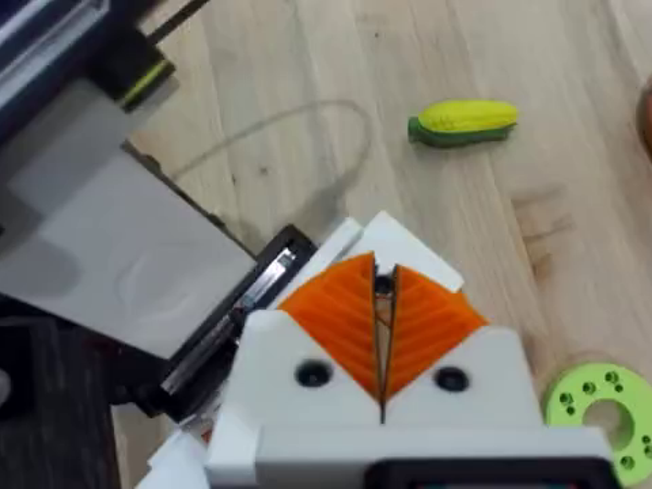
Prompt: How long would the small yellow-green oblong toy vegetable @ (459, 122) be if I held it up to a ruler? Give it in centimeters. Roughly is fine. Answer in JSON.
Response: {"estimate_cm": 9}

Prompt: Edge to edge, how wide is the small yellow-green oblong toy vegetable @ (459, 122)? Give it in centimeters. Roughly is fine. Answer in JSON.
Response: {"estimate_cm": 4}

Prompt: Along the viewing direction, how far away is the green disc @ (595, 382)? Give it in centimeters. Roughly is fine. Answer in JSON.
Response: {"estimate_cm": 38}

Prompt: From this vantage point, how far off is the small yellow-green oblong toy vegetable @ (459, 122)? Give it in centimeters. Roughly is fine. Answer in JSON.
Response: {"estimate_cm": 41}

